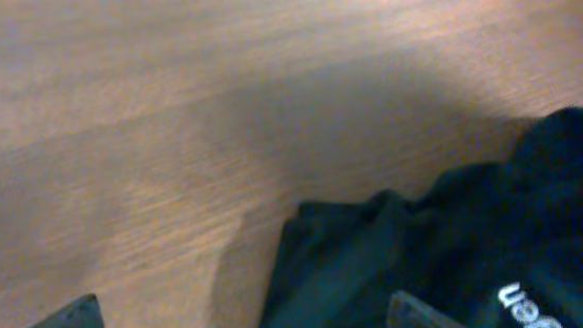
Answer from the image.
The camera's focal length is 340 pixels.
The garment @ [485, 237] right of the gripper?
[A] Yes [B] No
-> A
Would the hand remain short of the garment @ [485, 237] following a 4.2 centimeters forward move along its axis?
[A] Yes [B] No
-> A
